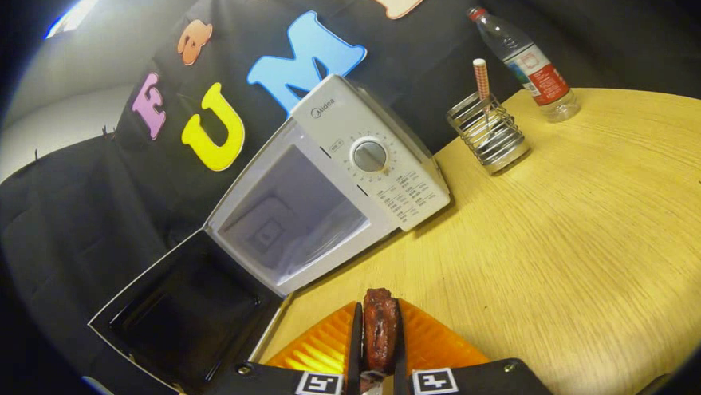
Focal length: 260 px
(1) Let me know the depth of pixel column 494, row 270. Report lengths in millimetres. Just the number.
Solution: 174
(2) Need depth of the wooden table seen at column 577, row 246 from the camera. Report lengths in millimetres. Just the number.
Solution: 123
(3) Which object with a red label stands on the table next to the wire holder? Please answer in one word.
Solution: Bottle
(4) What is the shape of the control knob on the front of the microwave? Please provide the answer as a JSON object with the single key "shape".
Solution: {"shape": "round"}
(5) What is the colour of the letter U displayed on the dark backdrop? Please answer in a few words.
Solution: Bright yellow
(6) Range to the white microwave seen at column 338, row 175 in millimetres? Just the number.
Solution: 323
